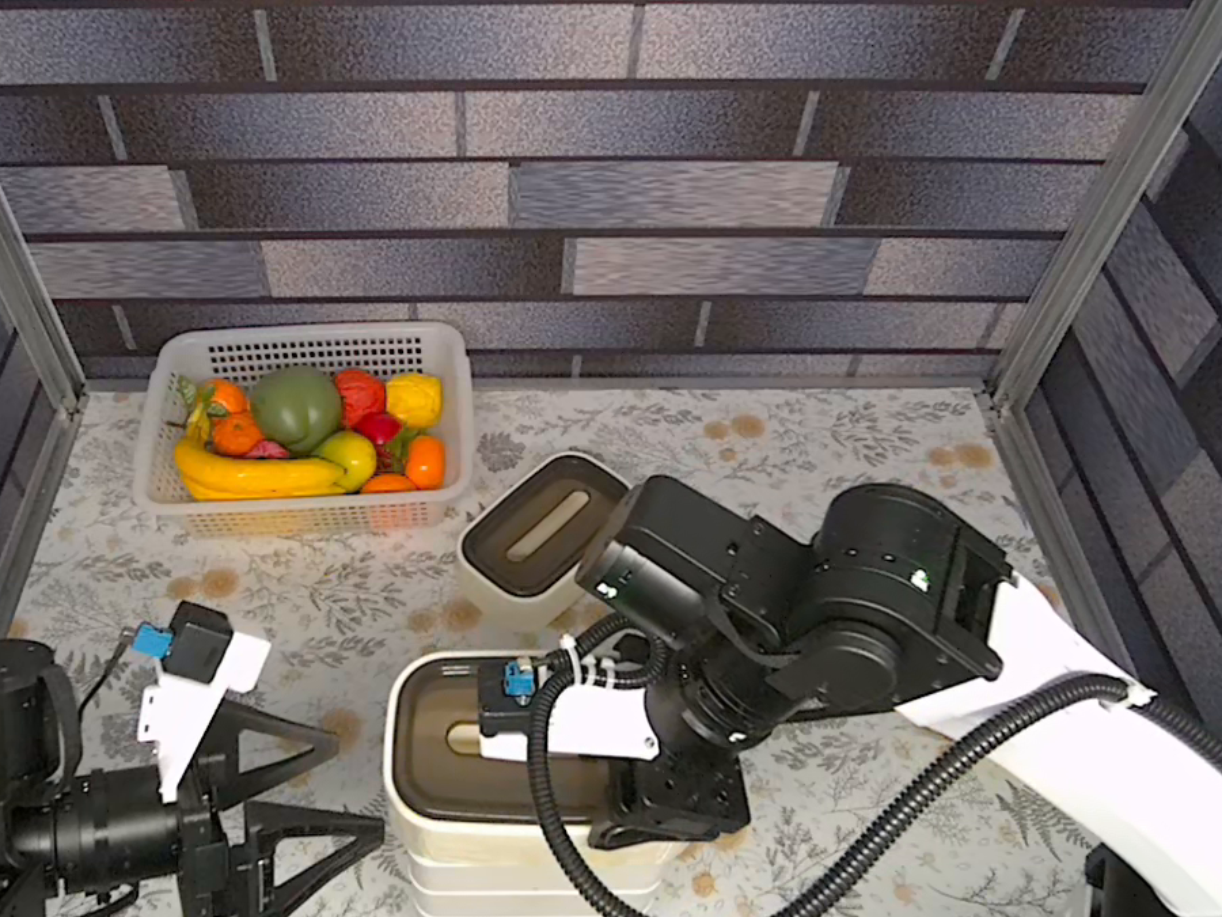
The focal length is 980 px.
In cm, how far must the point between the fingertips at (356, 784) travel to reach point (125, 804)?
12.6
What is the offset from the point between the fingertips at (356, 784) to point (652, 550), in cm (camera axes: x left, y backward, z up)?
-14.7, 12.6, 14.2
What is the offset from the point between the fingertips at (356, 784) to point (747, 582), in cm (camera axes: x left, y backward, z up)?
-18.8, 12.8, 12.9
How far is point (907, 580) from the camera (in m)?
0.381
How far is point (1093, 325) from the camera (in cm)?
111.7
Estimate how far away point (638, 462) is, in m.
1.161
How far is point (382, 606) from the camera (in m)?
1.034
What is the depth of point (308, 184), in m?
1.067
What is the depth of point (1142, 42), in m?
0.942
